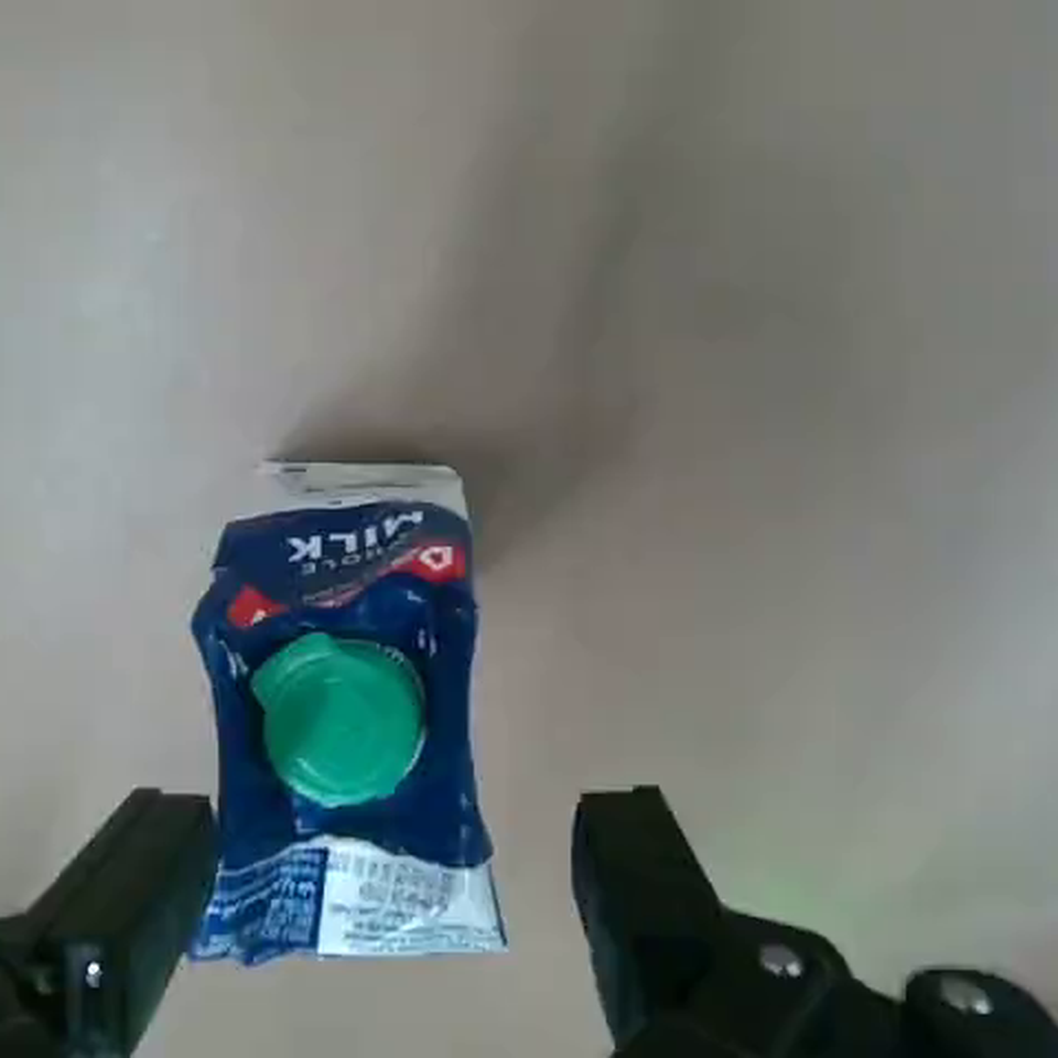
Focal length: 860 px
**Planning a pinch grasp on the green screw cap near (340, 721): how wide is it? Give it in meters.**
About 0.032 meters.

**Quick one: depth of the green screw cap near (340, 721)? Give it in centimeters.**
Looks like 16.8 centimeters.

